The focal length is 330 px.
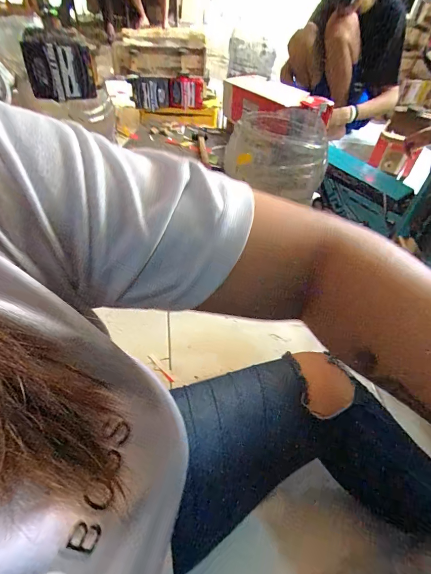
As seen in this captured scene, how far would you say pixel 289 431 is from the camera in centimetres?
42.9

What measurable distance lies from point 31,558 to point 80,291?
122mm

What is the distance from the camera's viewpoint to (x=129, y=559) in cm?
17.8

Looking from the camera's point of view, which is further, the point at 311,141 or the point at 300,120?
the point at 300,120

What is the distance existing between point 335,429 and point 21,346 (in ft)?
1.33

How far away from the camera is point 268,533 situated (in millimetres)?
485

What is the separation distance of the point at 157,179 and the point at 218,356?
0.58 m

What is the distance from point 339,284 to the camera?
20.7cm

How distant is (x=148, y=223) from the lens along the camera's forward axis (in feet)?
0.56

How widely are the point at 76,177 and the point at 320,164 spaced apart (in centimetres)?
68.6

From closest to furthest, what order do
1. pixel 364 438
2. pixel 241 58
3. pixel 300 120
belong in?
pixel 364 438, pixel 300 120, pixel 241 58

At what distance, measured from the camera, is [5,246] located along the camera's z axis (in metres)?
0.14

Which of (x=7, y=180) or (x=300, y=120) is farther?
(x=300, y=120)

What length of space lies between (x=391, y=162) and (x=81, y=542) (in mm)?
1462

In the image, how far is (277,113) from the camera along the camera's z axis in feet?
2.54

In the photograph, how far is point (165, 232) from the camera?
0.17 meters

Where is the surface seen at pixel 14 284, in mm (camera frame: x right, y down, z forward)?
(-90, -1, 146)

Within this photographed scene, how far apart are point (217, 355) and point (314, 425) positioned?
0.31 metres

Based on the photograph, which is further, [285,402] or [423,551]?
[285,402]

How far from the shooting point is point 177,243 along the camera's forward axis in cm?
17.5

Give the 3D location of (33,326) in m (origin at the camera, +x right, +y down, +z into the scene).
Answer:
(-0.086, 0.018, 0.153)

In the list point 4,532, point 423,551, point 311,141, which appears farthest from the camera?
point 311,141

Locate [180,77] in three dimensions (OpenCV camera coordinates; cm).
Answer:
(-13.9, -83.2, 128.8)
